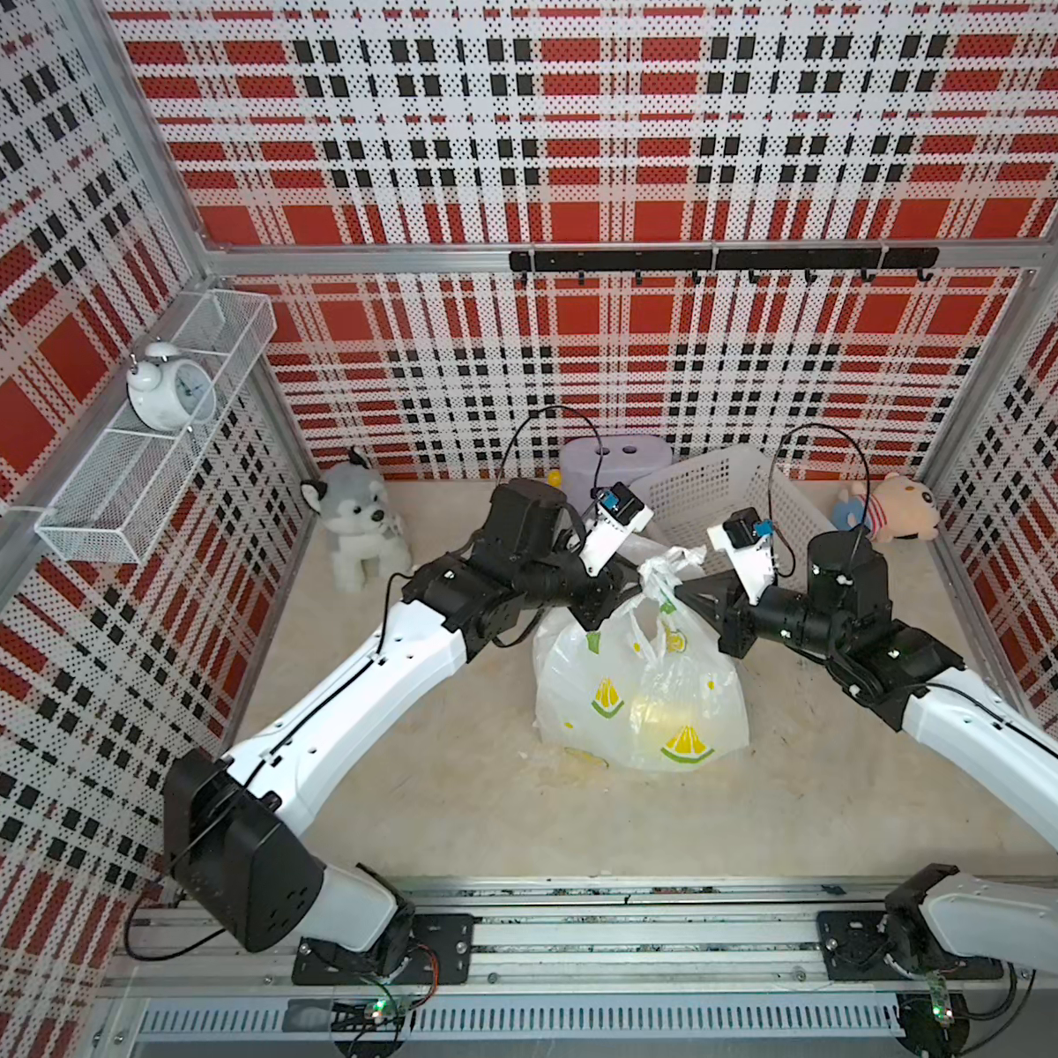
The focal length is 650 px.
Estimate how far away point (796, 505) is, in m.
1.08
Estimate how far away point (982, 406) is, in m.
1.09
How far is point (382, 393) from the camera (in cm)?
112.4
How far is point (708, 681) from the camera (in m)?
0.83
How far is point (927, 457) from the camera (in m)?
1.23
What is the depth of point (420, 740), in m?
0.92
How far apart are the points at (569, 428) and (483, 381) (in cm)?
18.2
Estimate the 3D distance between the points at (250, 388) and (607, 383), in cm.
58.7
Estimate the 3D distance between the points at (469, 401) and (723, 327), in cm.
45.3
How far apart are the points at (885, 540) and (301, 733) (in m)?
0.95
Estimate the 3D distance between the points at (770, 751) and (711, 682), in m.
0.17
